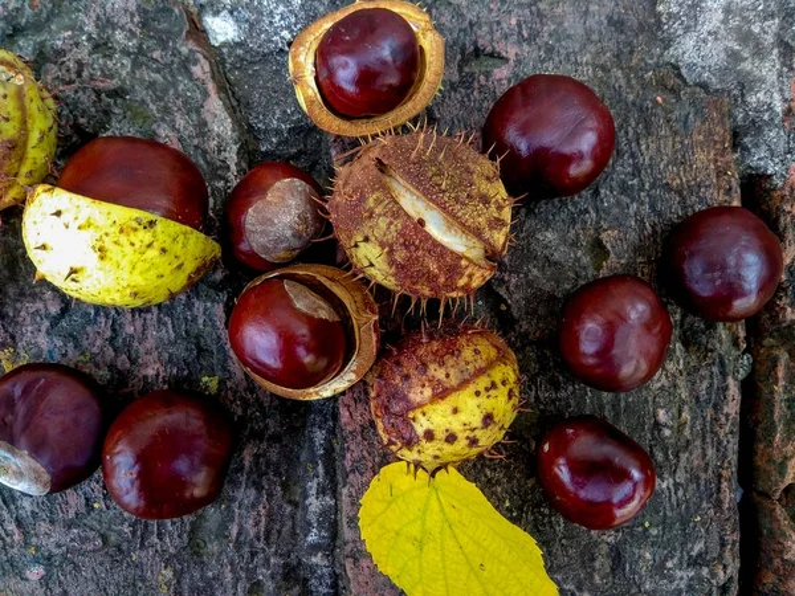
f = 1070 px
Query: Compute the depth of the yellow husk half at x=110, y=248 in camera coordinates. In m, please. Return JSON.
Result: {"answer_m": 0.256}
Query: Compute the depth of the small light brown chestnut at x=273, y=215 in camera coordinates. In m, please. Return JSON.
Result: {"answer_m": 0.273}
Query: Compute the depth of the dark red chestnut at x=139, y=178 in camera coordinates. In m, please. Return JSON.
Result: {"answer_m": 0.262}
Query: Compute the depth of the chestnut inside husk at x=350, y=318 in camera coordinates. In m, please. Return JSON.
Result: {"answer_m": 0.276}
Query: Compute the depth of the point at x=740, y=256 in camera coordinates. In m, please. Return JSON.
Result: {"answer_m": 0.275}
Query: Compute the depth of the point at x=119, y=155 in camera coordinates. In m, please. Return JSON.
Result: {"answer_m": 0.264}
